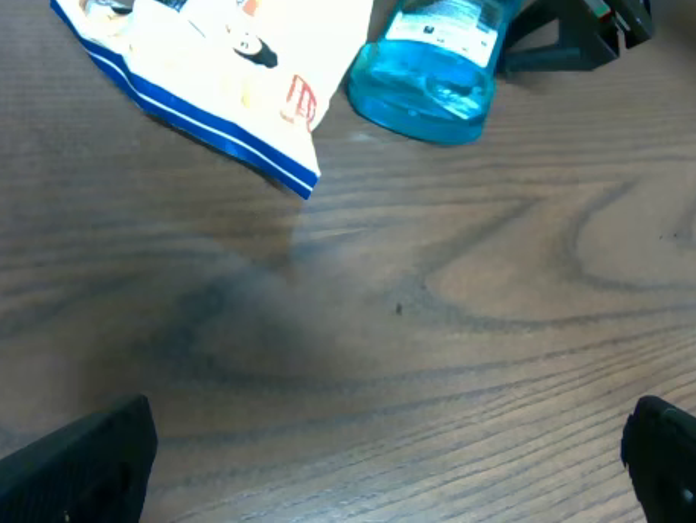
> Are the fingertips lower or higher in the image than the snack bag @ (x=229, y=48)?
Lower
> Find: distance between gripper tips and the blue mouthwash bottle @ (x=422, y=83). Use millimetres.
198
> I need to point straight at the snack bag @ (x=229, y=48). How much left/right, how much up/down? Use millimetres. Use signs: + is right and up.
[-66, 57]
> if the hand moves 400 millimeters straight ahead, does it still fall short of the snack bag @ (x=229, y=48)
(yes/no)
No
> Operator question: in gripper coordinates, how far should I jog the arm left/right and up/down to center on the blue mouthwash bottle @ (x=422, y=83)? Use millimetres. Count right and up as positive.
[18, 38]
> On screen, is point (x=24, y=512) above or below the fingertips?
Below
